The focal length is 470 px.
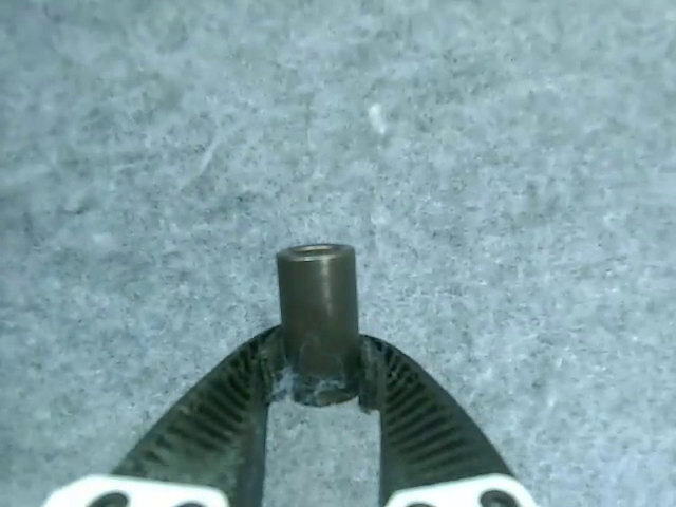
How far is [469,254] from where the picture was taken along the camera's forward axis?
0.151 metres

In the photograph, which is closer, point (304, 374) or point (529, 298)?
point (304, 374)

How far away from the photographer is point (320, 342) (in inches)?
4.13

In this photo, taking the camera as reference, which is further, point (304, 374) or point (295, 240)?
point (295, 240)

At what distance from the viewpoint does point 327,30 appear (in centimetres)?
14.6

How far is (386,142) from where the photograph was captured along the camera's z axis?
148 millimetres

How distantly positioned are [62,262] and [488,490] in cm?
14.6

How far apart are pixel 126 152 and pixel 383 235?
8.6cm

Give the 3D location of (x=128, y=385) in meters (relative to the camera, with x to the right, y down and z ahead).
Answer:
(-0.074, 0.044, 0.160)

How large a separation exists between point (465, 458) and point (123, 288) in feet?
0.401

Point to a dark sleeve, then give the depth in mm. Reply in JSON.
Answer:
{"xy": [315, 305], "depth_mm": 103}

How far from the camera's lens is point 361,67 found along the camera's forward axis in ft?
0.480

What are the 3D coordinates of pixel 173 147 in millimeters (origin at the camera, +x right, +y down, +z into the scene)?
(-56, -34, 152)

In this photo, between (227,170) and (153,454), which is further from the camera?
(227,170)

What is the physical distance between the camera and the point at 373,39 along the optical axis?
0.477 feet

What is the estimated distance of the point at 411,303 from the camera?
15.3 cm

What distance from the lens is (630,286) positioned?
0.149 metres

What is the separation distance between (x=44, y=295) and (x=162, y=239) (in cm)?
4.4
